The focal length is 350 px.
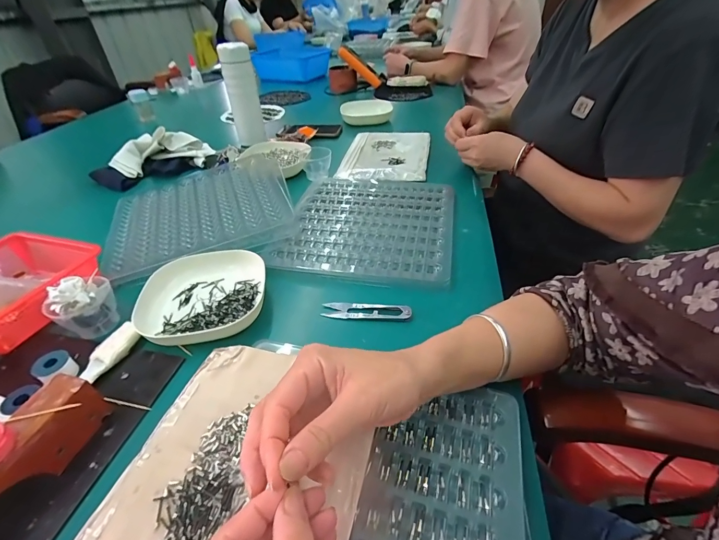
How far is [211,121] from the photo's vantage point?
148.9 cm

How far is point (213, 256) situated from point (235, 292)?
63 mm

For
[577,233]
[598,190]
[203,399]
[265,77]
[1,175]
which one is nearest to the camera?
[203,399]

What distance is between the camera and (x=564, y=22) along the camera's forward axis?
57.3cm

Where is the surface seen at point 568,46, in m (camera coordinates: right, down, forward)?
(0.341, -0.365, 0.573)

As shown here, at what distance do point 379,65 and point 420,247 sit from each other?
150.9 centimetres

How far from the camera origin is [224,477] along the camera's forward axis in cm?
25.5

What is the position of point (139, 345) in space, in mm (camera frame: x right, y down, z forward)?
(-241, 82, 384)

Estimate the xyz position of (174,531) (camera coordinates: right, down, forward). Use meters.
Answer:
(-0.122, 0.172, 0.232)

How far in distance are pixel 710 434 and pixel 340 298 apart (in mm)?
393

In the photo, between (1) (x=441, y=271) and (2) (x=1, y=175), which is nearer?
(1) (x=441, y=271)

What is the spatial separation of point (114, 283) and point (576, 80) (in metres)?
0.736

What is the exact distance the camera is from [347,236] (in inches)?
20.51

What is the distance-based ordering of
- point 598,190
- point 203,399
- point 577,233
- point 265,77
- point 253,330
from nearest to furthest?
1. point 203,399
2. point 253,330
3. point 598,190
4. point 577,233
5. point 265,77

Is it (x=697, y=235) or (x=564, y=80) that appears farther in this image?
(x=697, y=235)

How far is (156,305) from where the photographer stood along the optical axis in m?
0.428

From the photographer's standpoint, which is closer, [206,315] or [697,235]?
[206,315]

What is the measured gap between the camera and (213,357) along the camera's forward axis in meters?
0.346

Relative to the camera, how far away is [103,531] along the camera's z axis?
0.237m

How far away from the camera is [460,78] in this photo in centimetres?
124.6

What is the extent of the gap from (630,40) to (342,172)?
0.481 metres

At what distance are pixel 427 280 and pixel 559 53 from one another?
480 mm

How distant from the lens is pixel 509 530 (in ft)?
0.773
